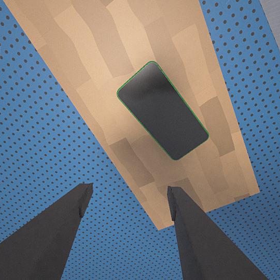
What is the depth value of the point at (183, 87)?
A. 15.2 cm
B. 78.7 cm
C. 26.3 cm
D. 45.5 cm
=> C. 26.3 cm
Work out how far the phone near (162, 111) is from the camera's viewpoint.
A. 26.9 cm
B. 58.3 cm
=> A. 26.9 cm
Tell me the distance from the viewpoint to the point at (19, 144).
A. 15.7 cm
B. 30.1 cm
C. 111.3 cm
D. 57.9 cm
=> B. 30.1 cm
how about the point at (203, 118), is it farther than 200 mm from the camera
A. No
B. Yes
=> B. Yes
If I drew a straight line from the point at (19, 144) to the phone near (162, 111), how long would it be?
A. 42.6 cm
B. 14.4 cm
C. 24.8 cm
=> C. 24.8 cm
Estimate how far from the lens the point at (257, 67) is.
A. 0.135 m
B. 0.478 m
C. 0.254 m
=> C. 0.254 m
